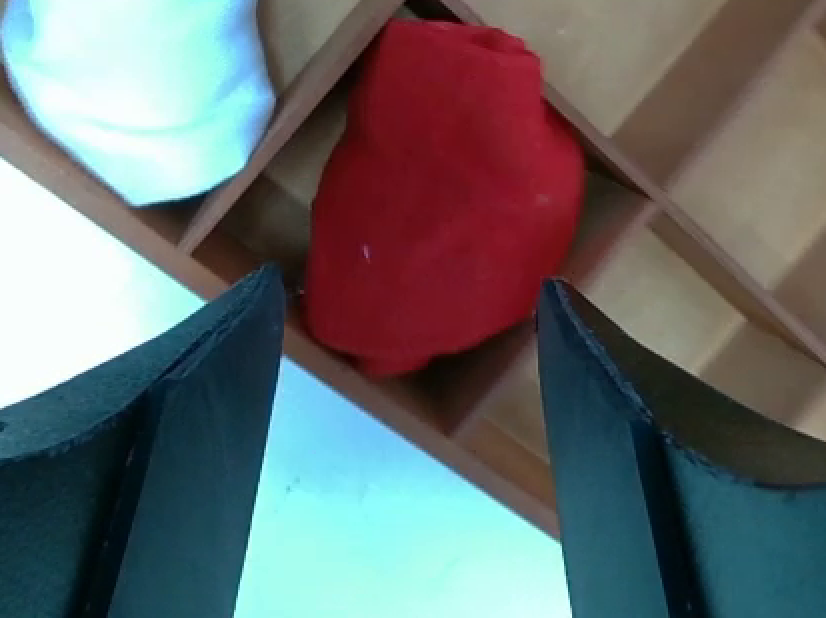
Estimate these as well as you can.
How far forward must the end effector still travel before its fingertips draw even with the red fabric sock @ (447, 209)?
Approx. 32 mm.
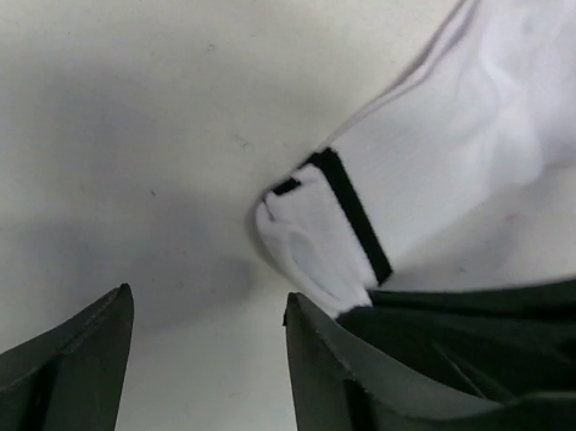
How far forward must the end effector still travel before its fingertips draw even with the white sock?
Approx. 105 mm.
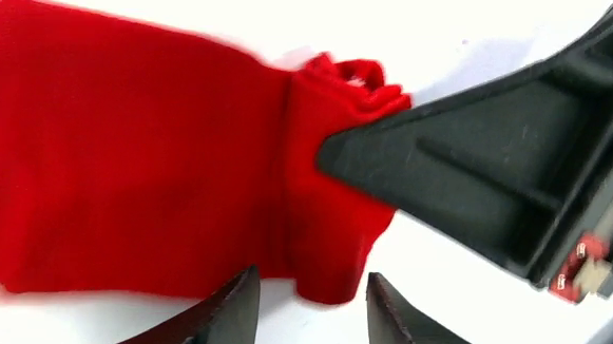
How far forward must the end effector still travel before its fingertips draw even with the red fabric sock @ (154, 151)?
Approx. 23 mm.
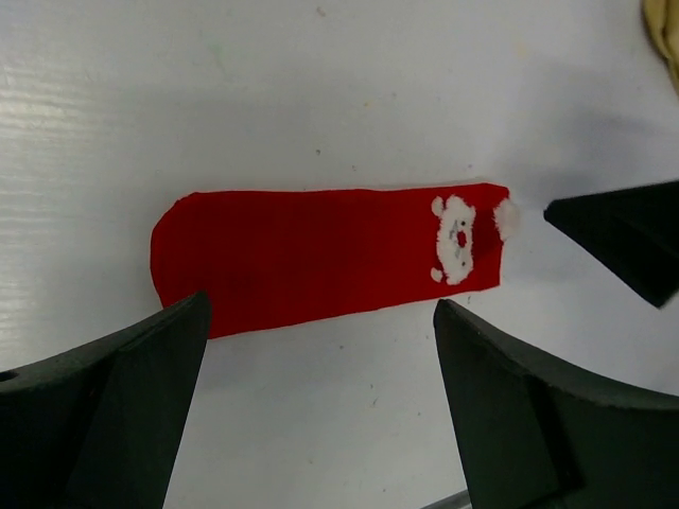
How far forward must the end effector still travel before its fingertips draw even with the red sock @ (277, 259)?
Approx. 68 mm.
